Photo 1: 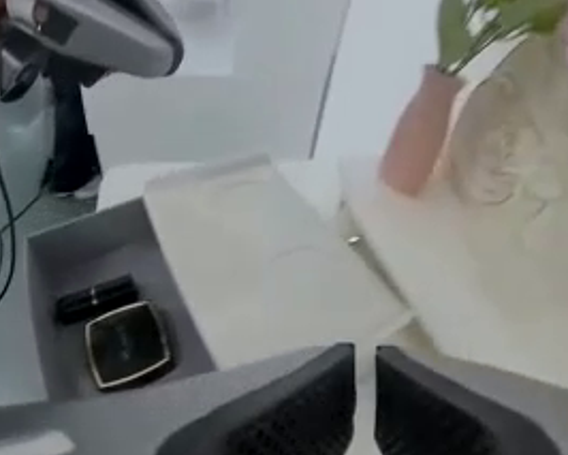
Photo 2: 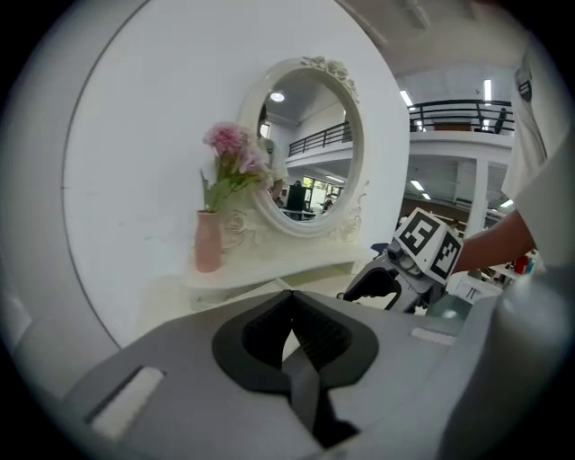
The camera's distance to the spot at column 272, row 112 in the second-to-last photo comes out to 84.7 centimeters.
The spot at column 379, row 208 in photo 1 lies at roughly 31.7 centimeters from the camera.
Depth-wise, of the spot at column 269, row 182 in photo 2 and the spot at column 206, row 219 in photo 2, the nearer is the spot at column 206, row 219 in photo 2.
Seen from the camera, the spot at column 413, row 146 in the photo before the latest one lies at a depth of 29.6 centimeters.
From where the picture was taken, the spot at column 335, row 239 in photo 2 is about 58.5 centimeters away.
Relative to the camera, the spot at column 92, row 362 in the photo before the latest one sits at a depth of 25.0 centimeters.
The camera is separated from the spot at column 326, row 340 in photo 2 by 6.3 centimeters.
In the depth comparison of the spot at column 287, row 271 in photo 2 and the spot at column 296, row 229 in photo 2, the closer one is the spot at column 287, row 271 in photo 2.
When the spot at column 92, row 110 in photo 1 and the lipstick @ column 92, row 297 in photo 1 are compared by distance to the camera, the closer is the lipstick @ column 92, row 297 in photo 1.
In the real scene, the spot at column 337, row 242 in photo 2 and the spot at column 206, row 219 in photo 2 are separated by 52.5 centimeters, point to point.
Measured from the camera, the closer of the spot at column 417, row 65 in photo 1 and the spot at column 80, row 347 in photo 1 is the spot at column 80, row 347 in photo 1.
